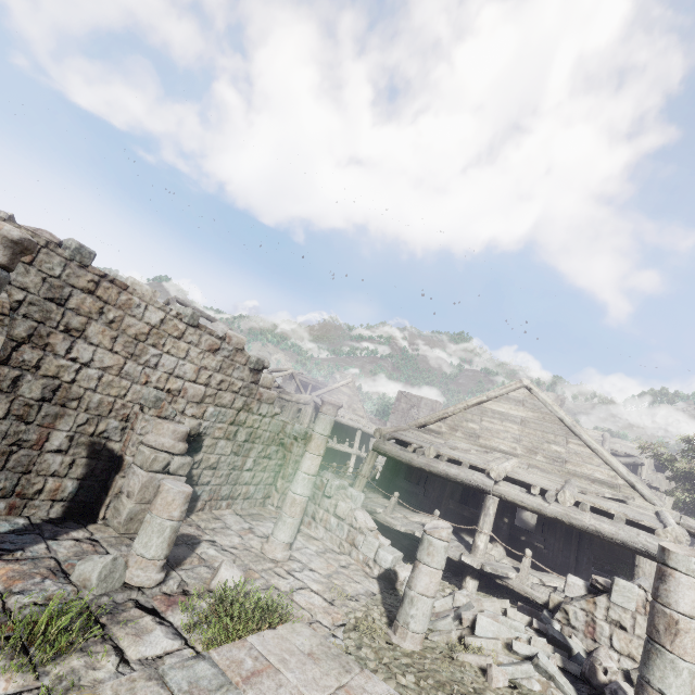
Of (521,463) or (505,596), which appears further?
(521,463)

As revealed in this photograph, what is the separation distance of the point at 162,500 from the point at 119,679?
2672 mm

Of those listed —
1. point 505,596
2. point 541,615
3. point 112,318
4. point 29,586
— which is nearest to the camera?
point 29,586

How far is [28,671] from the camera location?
11.1 feet

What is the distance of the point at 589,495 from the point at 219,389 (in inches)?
443

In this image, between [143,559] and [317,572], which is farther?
[317,572]

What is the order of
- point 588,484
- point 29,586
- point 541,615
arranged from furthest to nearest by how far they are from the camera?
1. point 588,484
2. point 541,615
3. point 29,586

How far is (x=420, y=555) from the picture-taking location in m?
6.70

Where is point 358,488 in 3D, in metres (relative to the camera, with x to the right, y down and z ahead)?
(0.43, 5.28, 13.04)

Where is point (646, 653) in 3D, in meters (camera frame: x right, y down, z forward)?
(4.15, 4.24, 4.82)

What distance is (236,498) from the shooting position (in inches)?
406

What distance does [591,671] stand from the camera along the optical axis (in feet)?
19.7

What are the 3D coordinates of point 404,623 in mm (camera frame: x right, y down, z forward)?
(1041, 5048, 6348)

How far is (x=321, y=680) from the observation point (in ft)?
14.1

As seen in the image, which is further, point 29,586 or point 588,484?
point 588,484

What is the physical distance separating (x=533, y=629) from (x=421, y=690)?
3.32 m

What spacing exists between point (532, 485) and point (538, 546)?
2661mm

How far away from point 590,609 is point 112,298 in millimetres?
11534

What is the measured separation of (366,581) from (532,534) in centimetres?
631

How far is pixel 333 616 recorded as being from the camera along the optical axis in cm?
662

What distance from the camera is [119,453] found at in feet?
24.2

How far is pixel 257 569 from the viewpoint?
24.3 ft

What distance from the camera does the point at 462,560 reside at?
1020 cm
